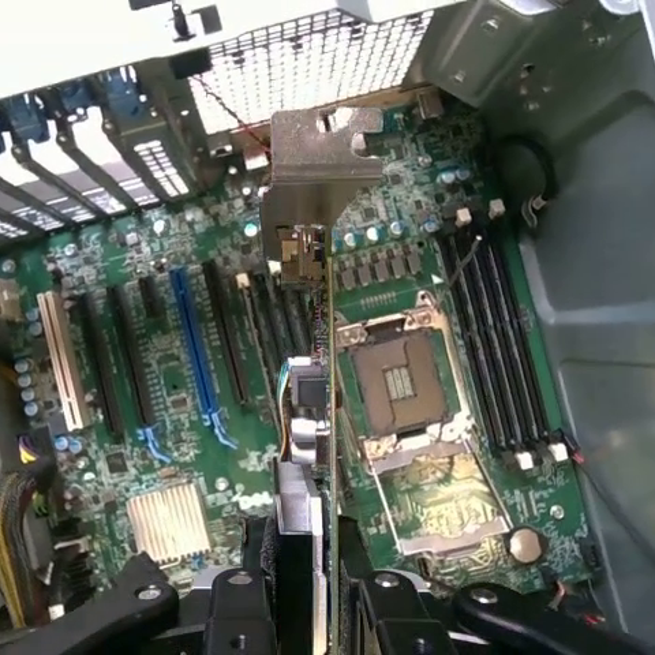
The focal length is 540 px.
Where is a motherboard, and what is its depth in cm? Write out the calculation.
Location: (157, 335)
Opposite edges: (49, 450), (536, 333)
Size in the image = sqrt((536 - 49)**2 + (450 - 333)**2) = 501 px
True size ~ 31.1 cm
Distance from the camera = focal length * true size / size in the image = 540 * 31.1 / 501 = 33.5 cm
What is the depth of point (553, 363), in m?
0.32
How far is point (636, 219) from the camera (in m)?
0.22
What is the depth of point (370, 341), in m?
0.33
